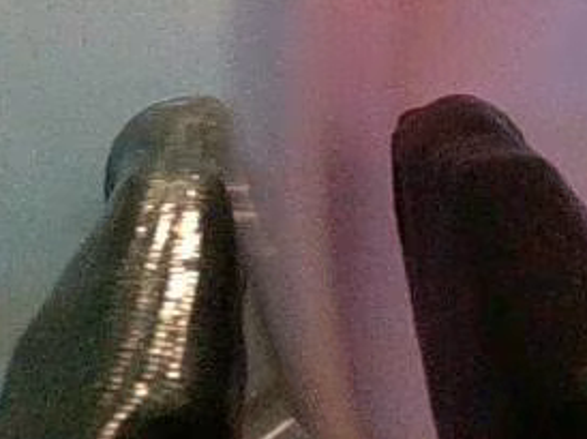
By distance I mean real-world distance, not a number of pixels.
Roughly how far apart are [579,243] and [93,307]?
38 mm

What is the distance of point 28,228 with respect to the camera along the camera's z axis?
9.8 centimetres

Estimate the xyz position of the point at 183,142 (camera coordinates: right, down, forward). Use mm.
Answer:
(-11, -8, 89)

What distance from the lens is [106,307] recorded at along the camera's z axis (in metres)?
0.068

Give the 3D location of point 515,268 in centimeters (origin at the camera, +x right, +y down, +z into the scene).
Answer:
(1.7, 0.4, 6.8)

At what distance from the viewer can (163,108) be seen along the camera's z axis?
3.87 inches

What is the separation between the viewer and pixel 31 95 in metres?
0.102

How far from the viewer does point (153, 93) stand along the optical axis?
0.107 m

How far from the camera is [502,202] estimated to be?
73mm

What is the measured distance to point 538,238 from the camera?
69 millimetres

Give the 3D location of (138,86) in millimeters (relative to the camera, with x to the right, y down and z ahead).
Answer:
(-19, -17, 107)

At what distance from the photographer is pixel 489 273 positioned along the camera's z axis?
0.069m

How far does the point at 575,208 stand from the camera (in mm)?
74
